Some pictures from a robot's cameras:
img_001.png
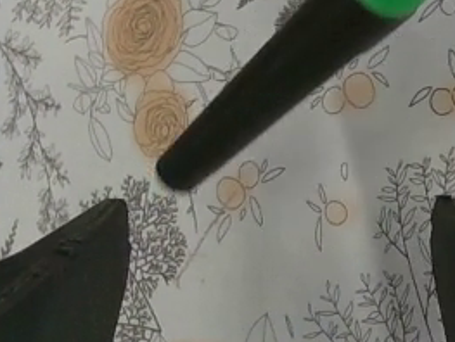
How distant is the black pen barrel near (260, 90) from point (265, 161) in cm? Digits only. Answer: 10.8
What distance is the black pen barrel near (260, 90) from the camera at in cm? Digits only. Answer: 14.0
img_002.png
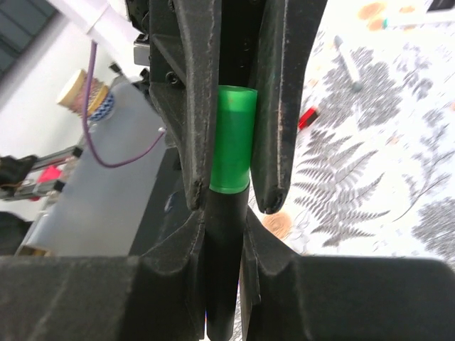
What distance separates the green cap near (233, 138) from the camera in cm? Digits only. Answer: 8.6
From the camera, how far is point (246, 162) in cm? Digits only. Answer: 9.2
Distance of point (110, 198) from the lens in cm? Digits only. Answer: 57.8
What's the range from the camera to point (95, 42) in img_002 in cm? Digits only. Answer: 36.9
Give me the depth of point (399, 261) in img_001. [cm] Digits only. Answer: 22.0
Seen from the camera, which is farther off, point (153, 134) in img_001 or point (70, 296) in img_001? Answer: point (153, 134) in img_001
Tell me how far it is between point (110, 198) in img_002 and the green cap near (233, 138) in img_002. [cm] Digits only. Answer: 55.3
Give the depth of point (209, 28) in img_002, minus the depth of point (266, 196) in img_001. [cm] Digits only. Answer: -16.6
